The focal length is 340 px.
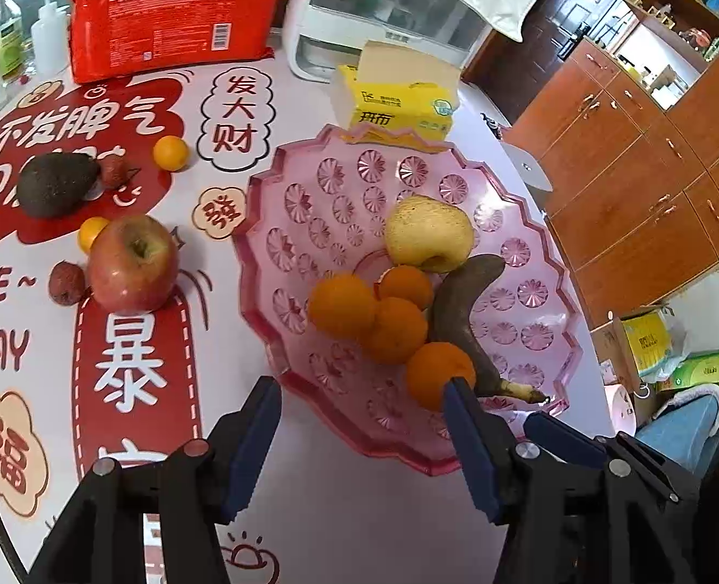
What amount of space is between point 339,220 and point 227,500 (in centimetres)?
22.8

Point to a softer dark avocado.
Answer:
[56,184]

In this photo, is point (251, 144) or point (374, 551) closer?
point (374, 551)

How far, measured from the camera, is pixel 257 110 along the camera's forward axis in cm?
33.1

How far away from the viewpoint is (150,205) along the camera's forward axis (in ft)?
0.774

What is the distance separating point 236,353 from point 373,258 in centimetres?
13.6

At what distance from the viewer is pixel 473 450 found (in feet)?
0.272

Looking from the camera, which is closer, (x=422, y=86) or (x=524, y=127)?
(x=422, y=86)

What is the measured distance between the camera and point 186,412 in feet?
0.600

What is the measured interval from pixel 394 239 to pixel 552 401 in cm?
16.6

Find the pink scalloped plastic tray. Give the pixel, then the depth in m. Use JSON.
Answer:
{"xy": [516, 280], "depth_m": 0.285}

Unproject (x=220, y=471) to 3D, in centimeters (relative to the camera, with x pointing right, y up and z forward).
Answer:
(-3.4, -4.4, 6.9)

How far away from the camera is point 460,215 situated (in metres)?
0.241

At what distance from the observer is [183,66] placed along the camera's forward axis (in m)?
0.336

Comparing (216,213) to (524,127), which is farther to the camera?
(524,127)

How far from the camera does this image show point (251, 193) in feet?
0.622

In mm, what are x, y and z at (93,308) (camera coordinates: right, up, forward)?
(-192, -10, 185)

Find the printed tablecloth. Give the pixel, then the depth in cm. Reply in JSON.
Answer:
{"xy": [360, 540], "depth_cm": 17.9}

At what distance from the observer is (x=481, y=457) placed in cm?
7.7

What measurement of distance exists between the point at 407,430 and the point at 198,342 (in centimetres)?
14.6
